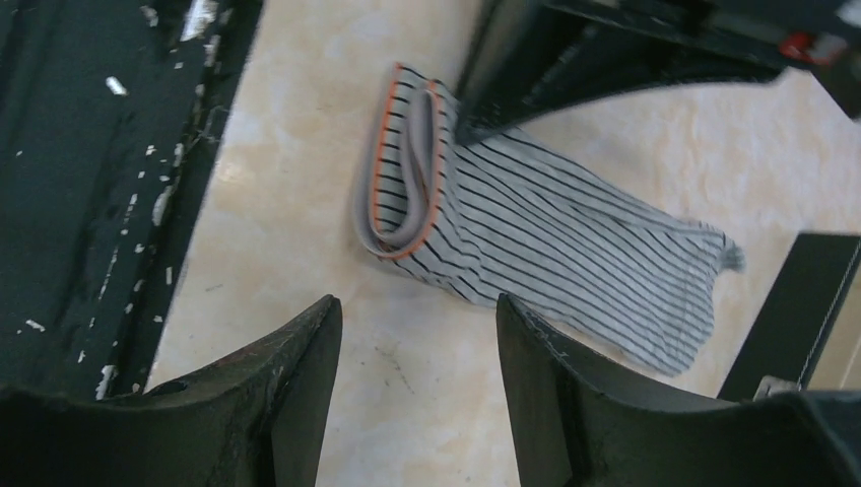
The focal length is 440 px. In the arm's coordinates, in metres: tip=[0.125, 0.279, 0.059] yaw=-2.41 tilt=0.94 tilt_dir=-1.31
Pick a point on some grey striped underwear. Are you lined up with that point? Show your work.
Grey striped underwear: at (488, 217)
Where the gripper would land if lowered vertically: (362, 287)
Error right in the picture ~ 0.061 m
Error up in the picture ~ 0.031 m
Picture right, in the arm's axes = (cos(yaw), sin(yaw)) = (cos(-2.41), sin(-2.41)) = (-0.744, -0.668)
Picture up, in the arm's axes = (-sin(yaw), cos(yaw)) = (0.668, -0.744)
Move = error right * picture right + error up * picture up = 0.061 * (-0.744, -0.668) + 0.031 * (0.668, -0.744) = (-0.025, -0.064) m
Goal = tip + move = (0.125, 0.279) + (-0.025, -0.064) = (0.100, 0.215) m
Length of the move = sqrt((-0.025)**2 + (-0.064)**2) = 0.069 m
Lined up (within 0.02 m)? 0.069 >= 0.02, so no
